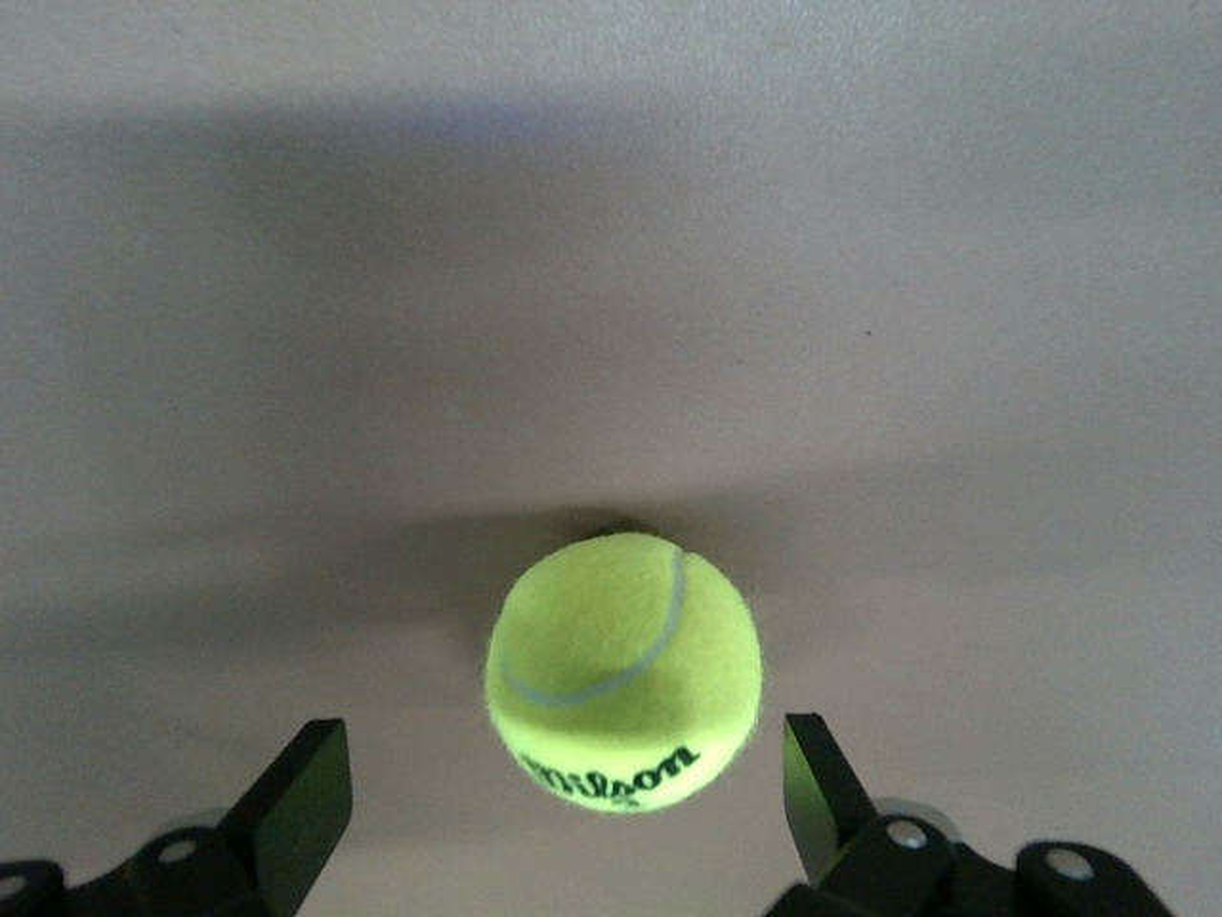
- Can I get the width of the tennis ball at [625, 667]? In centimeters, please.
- About 6.7 centimeters.
